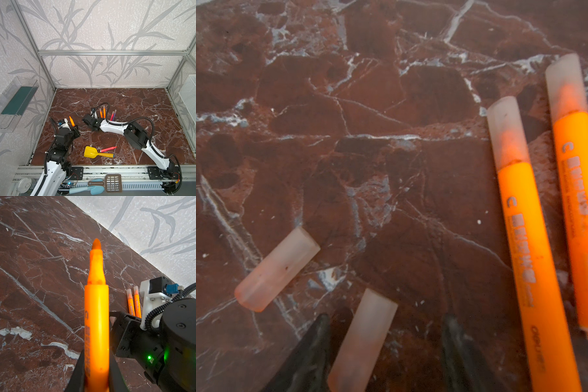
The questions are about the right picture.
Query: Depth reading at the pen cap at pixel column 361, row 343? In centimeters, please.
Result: 9.7 cm.
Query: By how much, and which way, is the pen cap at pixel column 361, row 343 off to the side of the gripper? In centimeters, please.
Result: 0.8 cm left.
